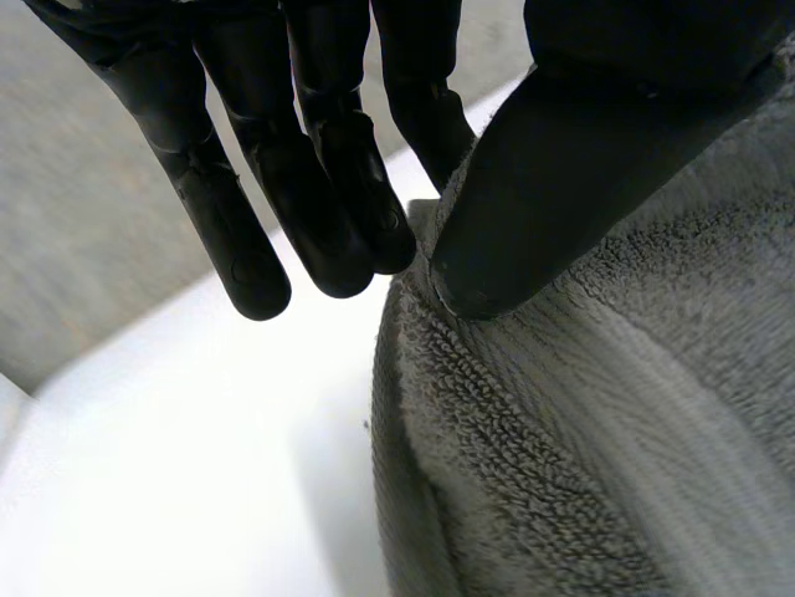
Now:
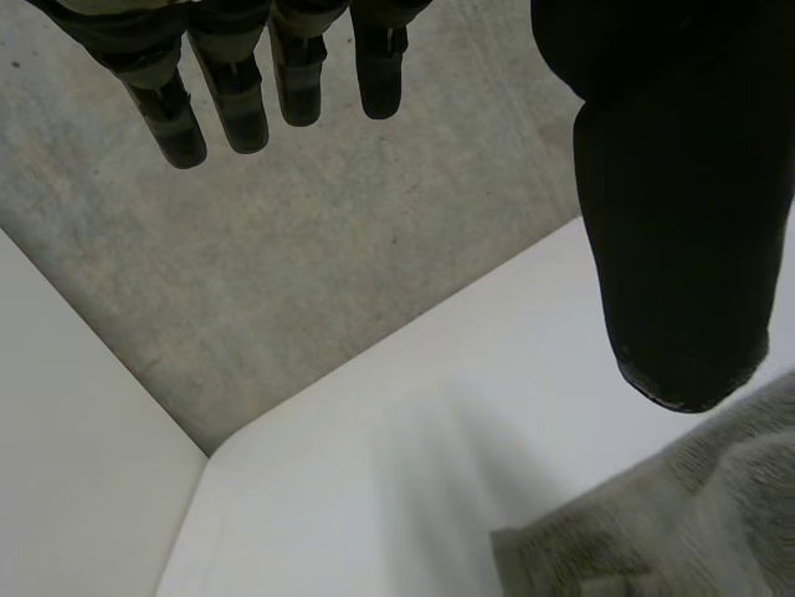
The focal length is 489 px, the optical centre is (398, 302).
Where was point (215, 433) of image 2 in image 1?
[37, 370]
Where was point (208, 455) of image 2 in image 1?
[29, 393]
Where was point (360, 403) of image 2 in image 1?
[196, 321]
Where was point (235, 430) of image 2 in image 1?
[62, 367]
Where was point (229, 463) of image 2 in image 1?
[56, 395]
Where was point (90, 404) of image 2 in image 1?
out of view
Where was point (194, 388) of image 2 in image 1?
[8, 324]
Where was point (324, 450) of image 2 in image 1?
[159, 364]
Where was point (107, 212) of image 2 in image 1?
out of view
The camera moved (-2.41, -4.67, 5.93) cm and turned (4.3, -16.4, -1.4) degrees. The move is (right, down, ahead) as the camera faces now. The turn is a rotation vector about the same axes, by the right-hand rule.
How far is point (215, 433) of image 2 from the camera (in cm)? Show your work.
Match in image 1: (37, 370)
Lens distortion: small
Corrected for the turn = (37, 370) rotated by (-4.3, 16.4, 1.4) degrees = (215, 389)
Parallax in y = 389 - 433 = -44 px
Pixels from centre = 389 - 302 = 87 px
Depth = (focal length * move down - pixels from centre * move ahead) / parallax = (489 * (-4.67) - 87 * 5.93) / (-44) = (-2283.63 - 515.91) / (-44) = -2799.54 / (-44) = 63.6 cm
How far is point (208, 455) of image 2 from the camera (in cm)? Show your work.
Match in image 1: (29, 393)
Lens distortion: small
Corrected for the turn = (29, 393) rotated by (-4.3, 16.4, 1.4) degrees = (208, 409)
Parallax in y = 409 - 455 = -46 px
Pixels from centre = 409 - 302 = 107 px
Depth = (focal length * move down - pixels from centre * move ahead) / parallax = (489 * (-4.67) - 107 * 5.93) / (-46) = (-2283.63 - 634.51) / (-46) = -2918.14 / (-46) = 63.4 cm
